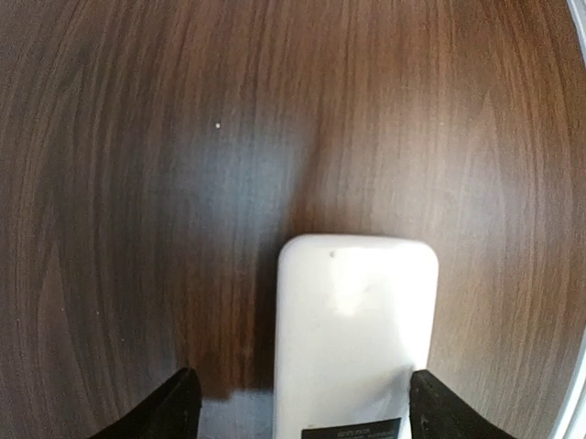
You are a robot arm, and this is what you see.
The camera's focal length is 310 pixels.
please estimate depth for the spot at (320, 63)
About 109 millimeters.

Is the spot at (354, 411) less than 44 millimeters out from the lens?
No

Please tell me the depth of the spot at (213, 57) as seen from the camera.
It's roughly 108 millimeters from the lens.

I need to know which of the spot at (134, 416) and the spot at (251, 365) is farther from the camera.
The spot at (251, 365) is deeper.

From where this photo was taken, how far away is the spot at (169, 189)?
Maybe 109 millimeters.

